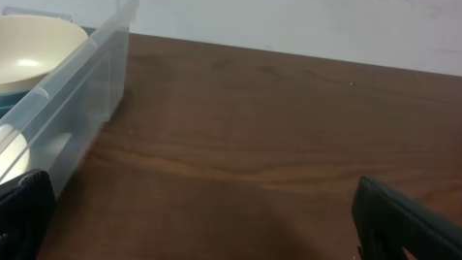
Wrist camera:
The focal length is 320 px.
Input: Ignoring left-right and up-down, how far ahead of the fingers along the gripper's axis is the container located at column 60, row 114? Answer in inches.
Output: 5.0
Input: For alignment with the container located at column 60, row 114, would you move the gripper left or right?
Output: left
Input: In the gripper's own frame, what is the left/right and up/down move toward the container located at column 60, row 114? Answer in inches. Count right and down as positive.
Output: -4.0, 1.7
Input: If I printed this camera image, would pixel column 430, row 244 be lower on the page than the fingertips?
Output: yes
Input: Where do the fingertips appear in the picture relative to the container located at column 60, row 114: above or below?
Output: below
